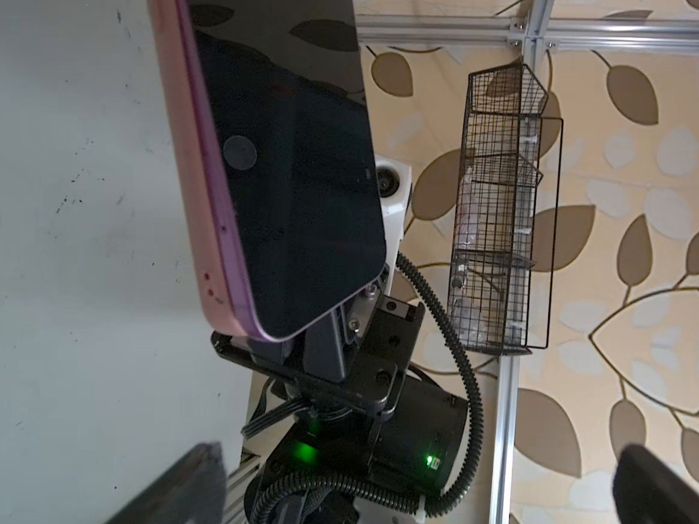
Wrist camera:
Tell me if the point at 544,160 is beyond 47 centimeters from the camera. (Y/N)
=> Y
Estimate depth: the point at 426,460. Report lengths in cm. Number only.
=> 24.5
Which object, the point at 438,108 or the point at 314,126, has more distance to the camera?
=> point at 438,108
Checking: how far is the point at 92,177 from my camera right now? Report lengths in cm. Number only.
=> 39.2
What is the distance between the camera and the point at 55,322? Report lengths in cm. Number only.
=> 38.2
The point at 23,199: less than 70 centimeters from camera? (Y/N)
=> Y
